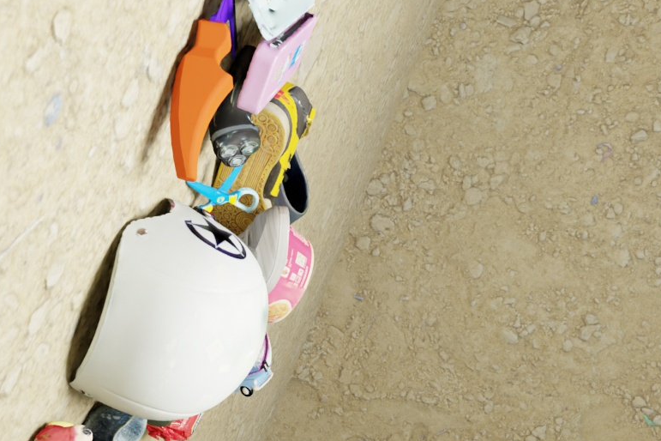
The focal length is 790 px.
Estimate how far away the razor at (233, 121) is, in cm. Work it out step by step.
Edges: (238, 52), (243, 164)
True size across the line of sight ~ 12.6 cm
Apparent size = sqrt((243 - 238)**2 + (164 - 52)**2) = 112 px
Distance from the camera = focal length * true size / apparent size = 790 * 12.6 / 112 = 88.9 cm
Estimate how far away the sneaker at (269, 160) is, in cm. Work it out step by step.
Edges: (302, 88), (290, 221)
True size across the line of sight ~ 17.4 cm
Apparent size = sqrt((302 - 290)**2 + (221 - 88)**2) = 134 px
Distance from the camera = focal length * true size / apparent size = 790 * 17.4 / 134 = 102.6 cm
